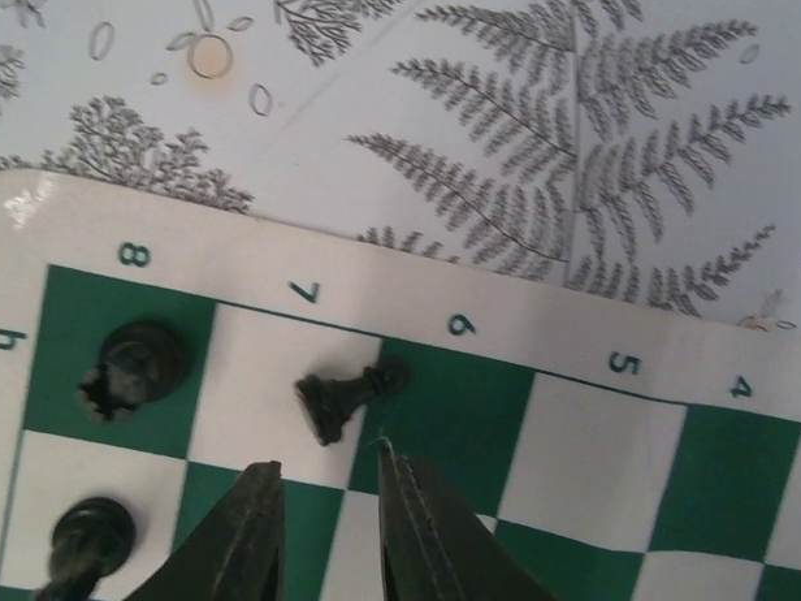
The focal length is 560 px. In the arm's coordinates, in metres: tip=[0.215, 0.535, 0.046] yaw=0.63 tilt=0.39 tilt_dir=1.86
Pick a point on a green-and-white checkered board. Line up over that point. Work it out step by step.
Green-and-white checkered board: pixel (661, 487)
Going straight down, the gripper lands at: (328, 437)
Offset right in the image ≈ 0.080 m
Offset up in the image ≈ -0.016 m
Image right, in the arm's axes = (cos(yaw), sin(yaw)) = (cos(0.63), sin(0.63)) = (0.808, 0.589)
Image up, in the arm's axes = (-sin(yaw), cos(yaw)) = (-0.589, 0.808)
Move = offset right × image right + offset up × image up = 0.080 × (0.808, 0.589) + (-0.016) × (-0.589, 0.808) = (0.074, 0.034) m
Goal = tip + move = (0.215, 0.535) + (0.074, 0.034) = (0.289, 0.569) m
Distance to move = √(0.074² + 0.034²) = 0.081 m
Lined up before moving (within 0.02 m)? 0.081 ≥ 0.02, so no
